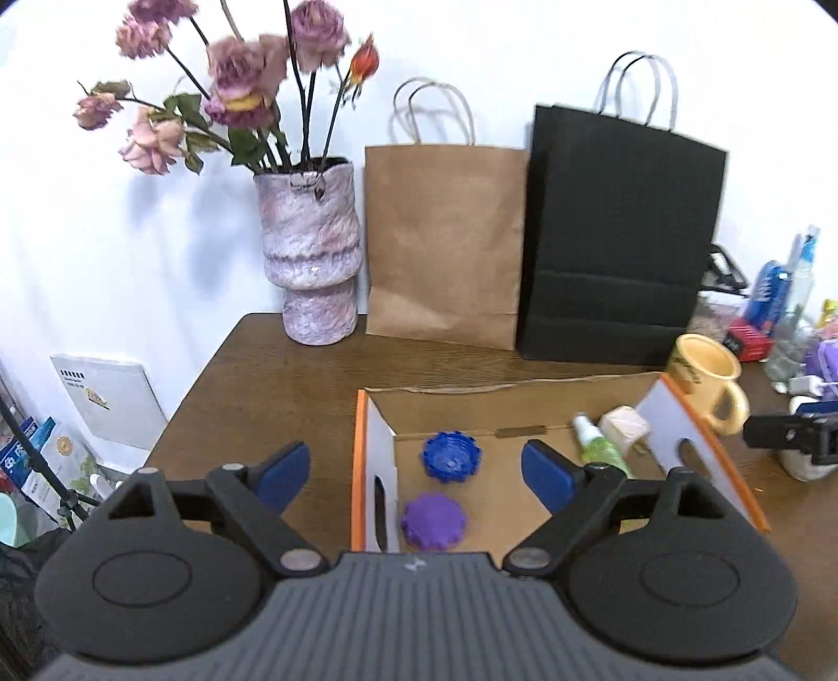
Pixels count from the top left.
Which is the more compact object in reality, the brown paper bag at pixel x=443, y=206 or the blue gear-shaped lid at pixel x=452, y=454?
the blue gear-shaped lid
For the brown paper bag at pixel x=443, y=206, the stationary target, which direction must the black paper bag at pixel x=624, y=199 be moved horizontally in the image?
left
Imagine sliding the purple gear-shaped lid at pixel x=432, y=518 to where the blue gear-shaped lid at pixel x=452, y=454 is: how far left/right, up/down and forward/back does it go, by the camera's axes?
right 0.020 meters, then up 0.040 meters, then forward 0.054 meters
The spot occupied by the green bottle at pixel x=597, y=448 is where the cardboard box at pixel x=394, y=421 needs to end up; what move in the camera's left/right, up/down and forward/back directions gets it there?
right 0.198 meters, then down 0.025 meters, then back 0.035 meters
